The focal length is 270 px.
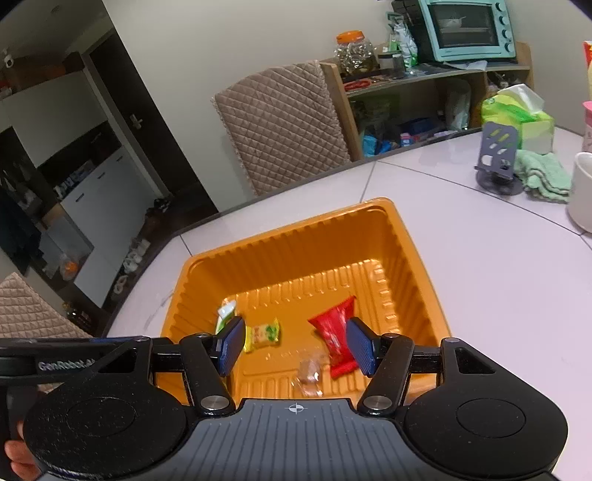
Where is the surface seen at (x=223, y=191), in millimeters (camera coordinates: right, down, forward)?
(-391, -270, 1452)

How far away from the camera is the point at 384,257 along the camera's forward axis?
306 mm

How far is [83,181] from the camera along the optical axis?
6.106 ft

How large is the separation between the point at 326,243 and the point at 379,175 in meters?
0.221

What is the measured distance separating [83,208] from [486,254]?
2.536m

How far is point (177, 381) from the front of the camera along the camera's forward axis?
241 mm

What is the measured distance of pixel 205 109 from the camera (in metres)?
1.158

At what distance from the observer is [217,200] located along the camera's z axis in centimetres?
148.1

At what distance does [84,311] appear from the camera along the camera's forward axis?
1696 millimetres

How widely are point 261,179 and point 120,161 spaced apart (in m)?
2.195

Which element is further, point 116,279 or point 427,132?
point 116,279

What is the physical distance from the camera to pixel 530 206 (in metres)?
0.291

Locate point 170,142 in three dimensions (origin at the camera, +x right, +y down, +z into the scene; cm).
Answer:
(-135.4, -108.0, 266.6)

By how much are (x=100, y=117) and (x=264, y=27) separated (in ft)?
7.589

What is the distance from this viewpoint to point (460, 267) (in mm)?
276

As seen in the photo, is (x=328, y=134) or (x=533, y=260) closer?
(x=533, y=260)

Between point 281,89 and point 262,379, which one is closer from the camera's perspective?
point 262,379

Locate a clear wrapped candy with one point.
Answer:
(309,372)
